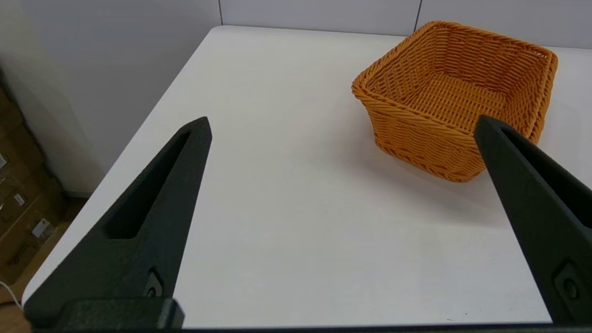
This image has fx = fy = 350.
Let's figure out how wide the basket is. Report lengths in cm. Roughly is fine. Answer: 21 centimeters
